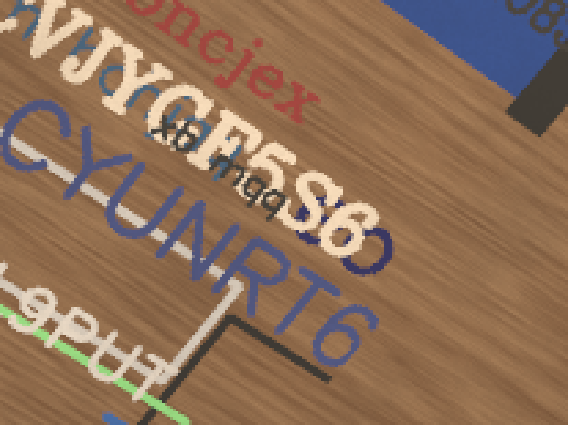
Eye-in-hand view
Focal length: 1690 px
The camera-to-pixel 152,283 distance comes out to 33.4 cm.
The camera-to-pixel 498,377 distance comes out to 35.3 cm.
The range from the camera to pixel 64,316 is 33.5 cm.
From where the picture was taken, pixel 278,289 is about 33.9 cm away.
